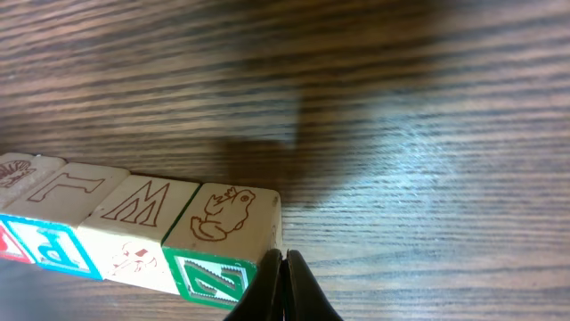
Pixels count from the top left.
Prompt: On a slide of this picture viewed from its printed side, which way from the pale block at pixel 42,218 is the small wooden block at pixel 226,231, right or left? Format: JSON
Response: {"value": "right"}

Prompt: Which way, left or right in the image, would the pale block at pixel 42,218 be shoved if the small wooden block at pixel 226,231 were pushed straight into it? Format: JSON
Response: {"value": "left"}

